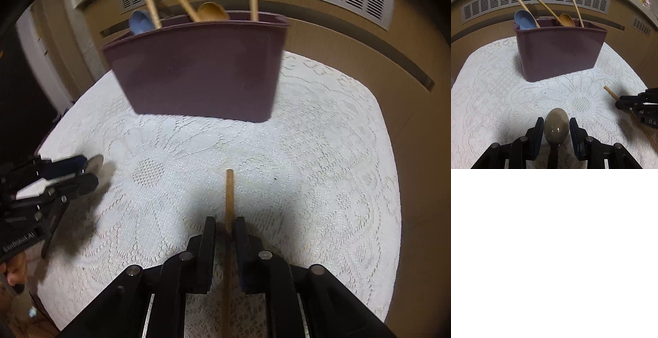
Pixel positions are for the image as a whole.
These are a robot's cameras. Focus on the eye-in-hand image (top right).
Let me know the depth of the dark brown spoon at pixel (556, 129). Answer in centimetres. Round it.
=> 11
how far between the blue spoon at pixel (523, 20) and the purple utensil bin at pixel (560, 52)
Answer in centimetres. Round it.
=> 10
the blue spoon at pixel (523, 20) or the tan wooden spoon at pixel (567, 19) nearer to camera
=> blue spoon
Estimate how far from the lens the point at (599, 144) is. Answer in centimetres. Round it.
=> 6
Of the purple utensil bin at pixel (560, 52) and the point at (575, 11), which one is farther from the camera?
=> point at (575, 11)
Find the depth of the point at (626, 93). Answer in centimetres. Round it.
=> 19
